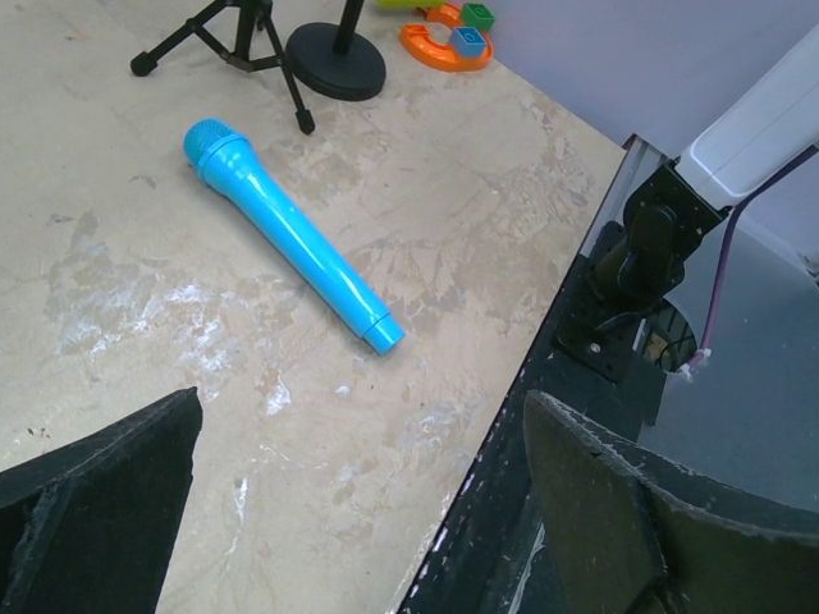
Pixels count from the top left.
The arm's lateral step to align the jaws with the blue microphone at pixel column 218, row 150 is 12 centimeters to the left.
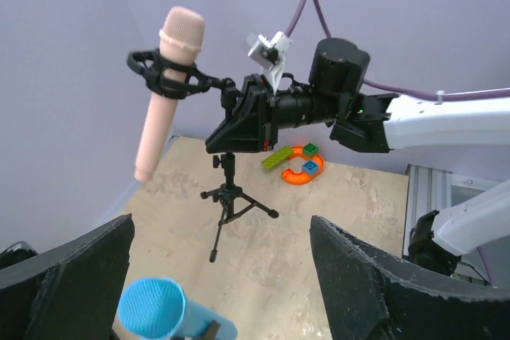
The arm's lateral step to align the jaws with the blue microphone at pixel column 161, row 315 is 5 centimeters to the left.
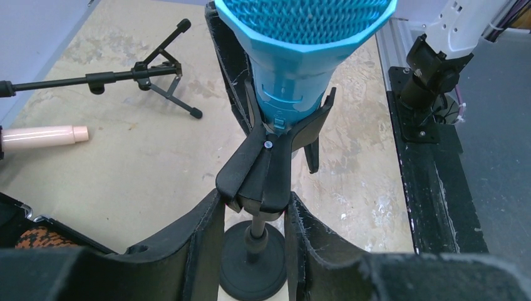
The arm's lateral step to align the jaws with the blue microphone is 2 centimeters to the right.
